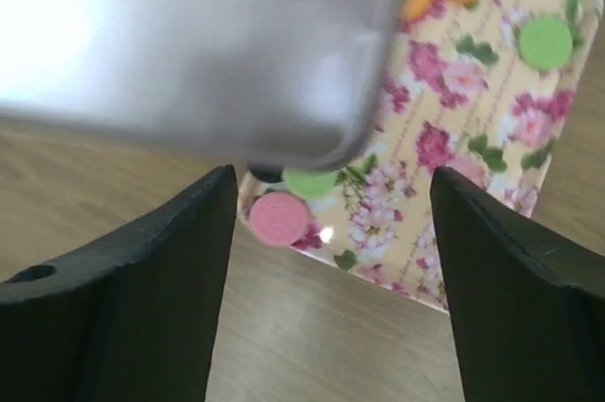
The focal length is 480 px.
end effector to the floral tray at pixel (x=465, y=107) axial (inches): 9.2
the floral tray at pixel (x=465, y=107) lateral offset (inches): right: 4.7
